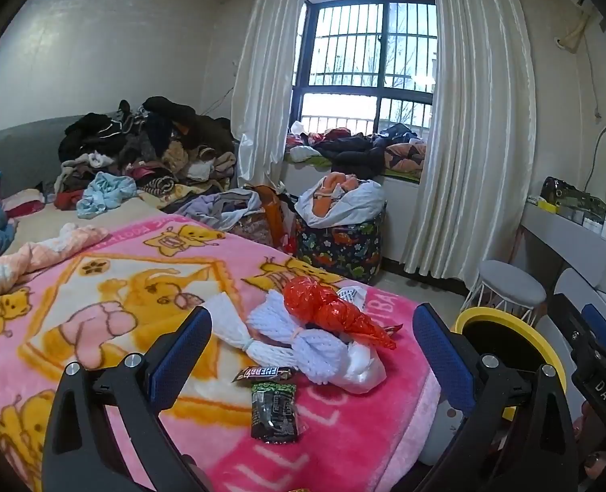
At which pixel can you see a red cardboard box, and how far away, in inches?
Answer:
not in view
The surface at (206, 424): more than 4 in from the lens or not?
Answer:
yes
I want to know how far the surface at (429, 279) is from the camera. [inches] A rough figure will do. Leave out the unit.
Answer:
58
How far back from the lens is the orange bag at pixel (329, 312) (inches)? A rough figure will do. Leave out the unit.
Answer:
10
